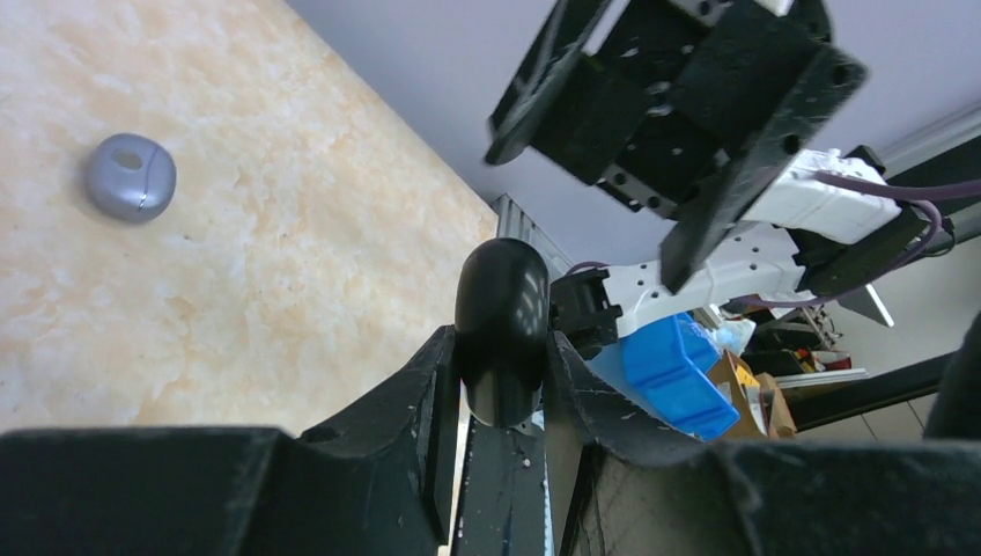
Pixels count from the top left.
Prompt: Quick one: is the smooth black charging case at 501,304 under 1 centimeter wide? Answer yes or no.
Response: No

Prompt: If you measured the smooth black charging case at 501,304 with a tape, what would you get along its longest side? Measure in cm. Number only.
Response: 5.0

Prompt: At what distance from the camera does the grey rounded case at 130,177 appear? Measure in cm. Number only.
Response: 32.3

